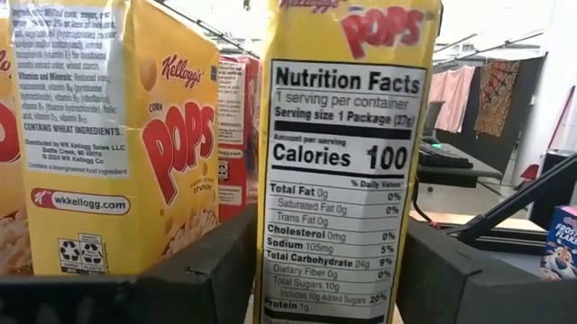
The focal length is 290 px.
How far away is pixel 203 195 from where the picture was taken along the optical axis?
5.36 inches

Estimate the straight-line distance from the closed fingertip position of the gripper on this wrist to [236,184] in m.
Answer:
0.109

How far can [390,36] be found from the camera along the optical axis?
0.063 meters

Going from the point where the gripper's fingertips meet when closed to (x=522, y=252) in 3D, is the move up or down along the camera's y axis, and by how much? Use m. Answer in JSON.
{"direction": "down", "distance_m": 0.143}

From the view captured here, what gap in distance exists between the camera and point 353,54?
2.51 inches

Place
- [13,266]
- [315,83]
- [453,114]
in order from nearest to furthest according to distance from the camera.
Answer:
[315,83]
[13,266]
[453,114]

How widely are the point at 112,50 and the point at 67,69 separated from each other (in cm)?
1.5

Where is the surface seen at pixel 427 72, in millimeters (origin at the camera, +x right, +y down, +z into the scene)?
(31, -21, 65)

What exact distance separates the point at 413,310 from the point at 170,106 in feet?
0.331

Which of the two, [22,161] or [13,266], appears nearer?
[22,161]

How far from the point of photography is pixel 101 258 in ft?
0.307

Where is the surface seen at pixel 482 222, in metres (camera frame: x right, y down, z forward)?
(0.353, 0.108, 0.534)

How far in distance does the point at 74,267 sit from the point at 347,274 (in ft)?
0.291

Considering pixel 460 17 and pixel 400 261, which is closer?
pixel 400 261

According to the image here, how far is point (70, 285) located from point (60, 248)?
3.08 inches

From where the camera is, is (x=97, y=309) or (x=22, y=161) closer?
(x=97, y=309)

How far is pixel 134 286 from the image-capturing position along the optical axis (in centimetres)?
3.4

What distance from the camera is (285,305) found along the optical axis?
0.256ft

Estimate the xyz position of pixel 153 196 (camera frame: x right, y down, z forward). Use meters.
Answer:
(-0.046, 0.011, 0.098)

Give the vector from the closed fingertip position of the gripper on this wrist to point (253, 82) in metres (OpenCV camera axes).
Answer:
(-0.037, -0.078, 0.099)

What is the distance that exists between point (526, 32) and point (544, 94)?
0.844 metres

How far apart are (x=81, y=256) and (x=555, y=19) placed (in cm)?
494.4

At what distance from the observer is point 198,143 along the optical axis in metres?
0.130

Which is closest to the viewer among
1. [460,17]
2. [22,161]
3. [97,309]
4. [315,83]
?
[97,309]

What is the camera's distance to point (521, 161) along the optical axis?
3830mm

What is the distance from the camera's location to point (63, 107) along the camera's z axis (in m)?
0.085

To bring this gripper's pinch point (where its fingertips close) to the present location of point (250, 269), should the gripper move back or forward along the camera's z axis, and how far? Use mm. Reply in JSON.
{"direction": "back", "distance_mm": 29}
